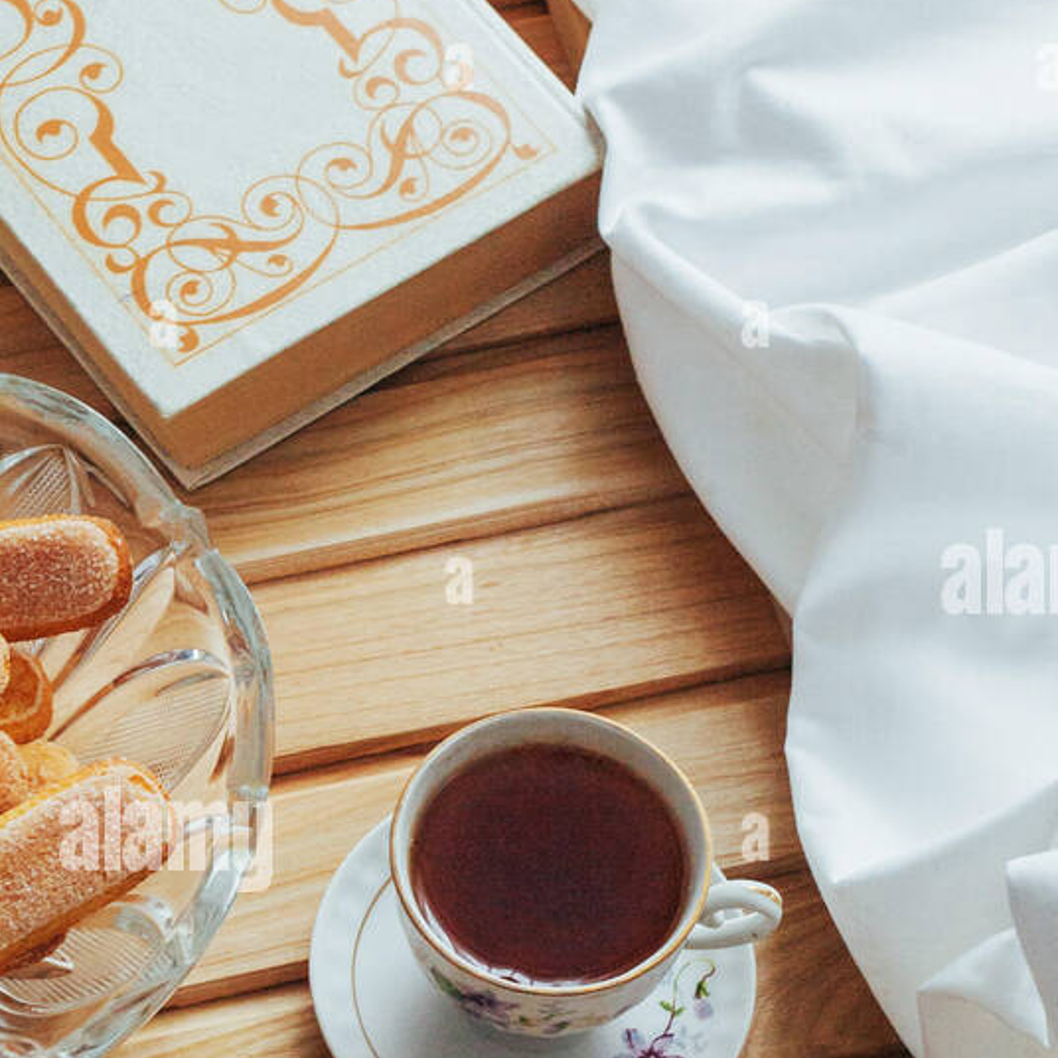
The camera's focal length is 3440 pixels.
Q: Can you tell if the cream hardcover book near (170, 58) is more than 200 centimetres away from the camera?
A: no
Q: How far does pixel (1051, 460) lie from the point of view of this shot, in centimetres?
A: 79.2 centimetres from the camera.
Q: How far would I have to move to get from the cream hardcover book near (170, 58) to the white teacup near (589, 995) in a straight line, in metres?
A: About 0.267 metres.
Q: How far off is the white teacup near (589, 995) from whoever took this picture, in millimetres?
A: Looks like 735 millimetres.
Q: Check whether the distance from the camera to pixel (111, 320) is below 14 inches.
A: no
